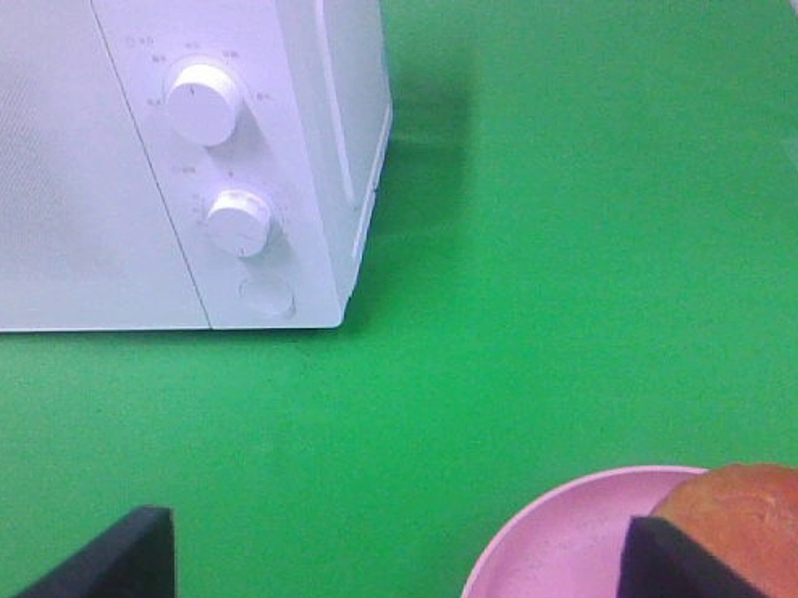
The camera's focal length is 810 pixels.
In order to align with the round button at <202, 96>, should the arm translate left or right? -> Easy: left.
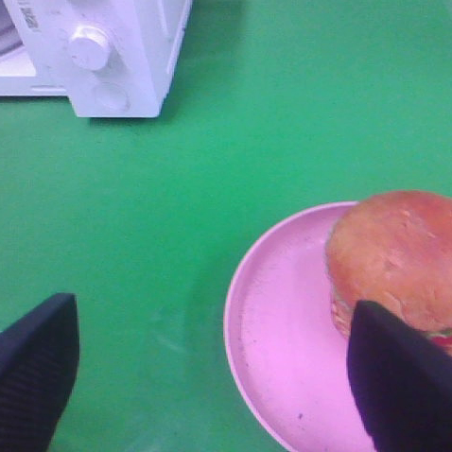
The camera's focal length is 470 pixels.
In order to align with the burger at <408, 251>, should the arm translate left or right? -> Easy: right.
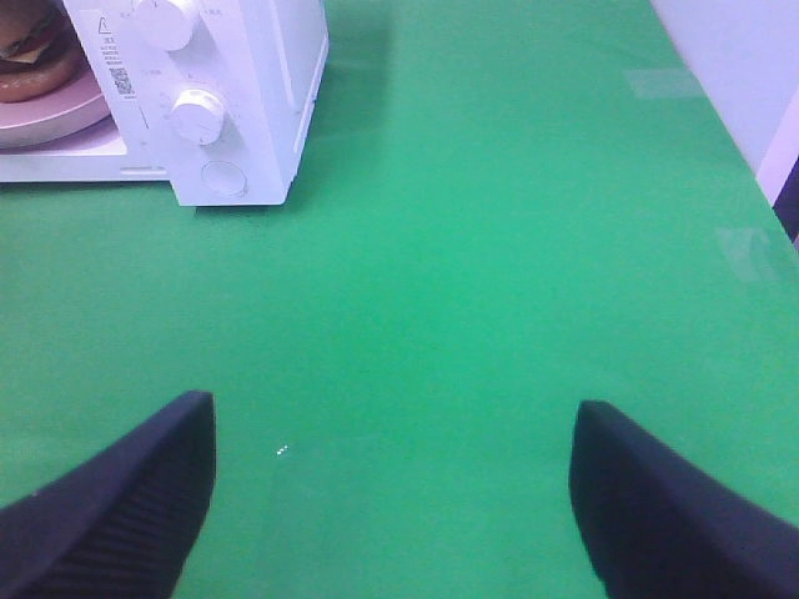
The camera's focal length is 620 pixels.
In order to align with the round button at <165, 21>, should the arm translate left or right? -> Easy: left.
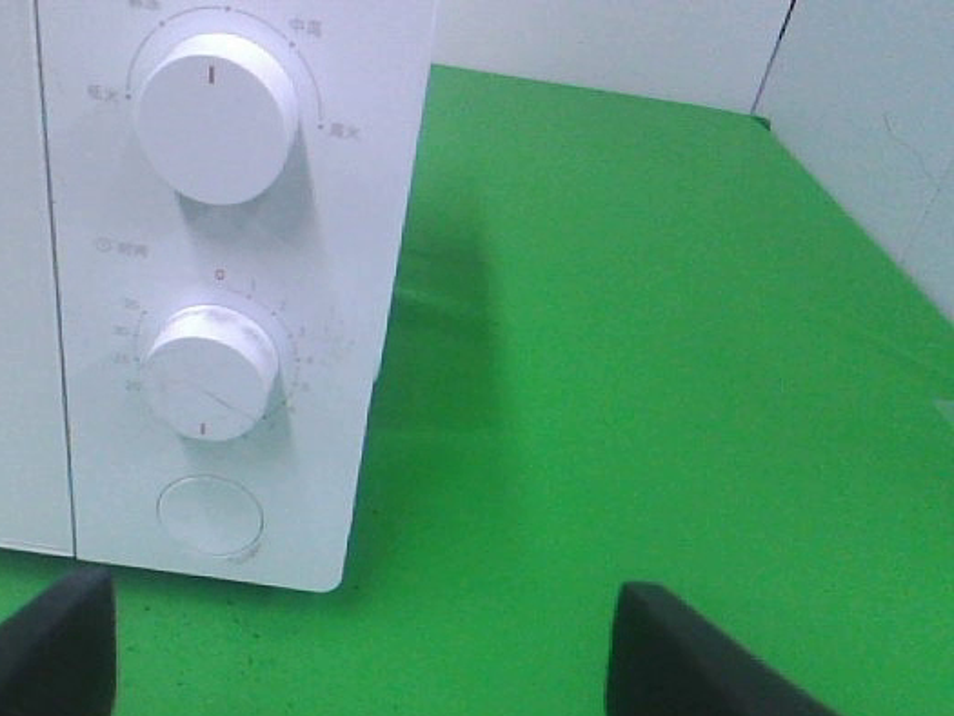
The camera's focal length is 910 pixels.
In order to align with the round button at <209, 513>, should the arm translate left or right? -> Easy: left.
